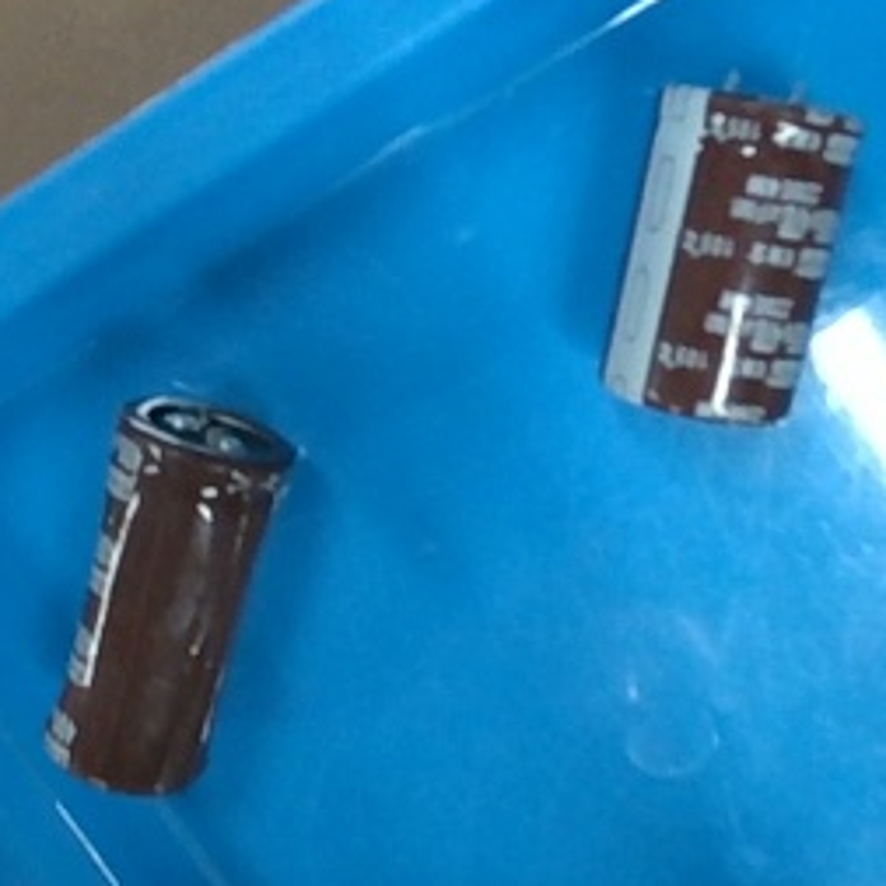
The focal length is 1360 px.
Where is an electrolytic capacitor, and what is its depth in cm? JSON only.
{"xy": [166, 593], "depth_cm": 21.4}
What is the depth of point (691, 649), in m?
0.237
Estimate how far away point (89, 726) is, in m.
0.222
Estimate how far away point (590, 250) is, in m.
0.220
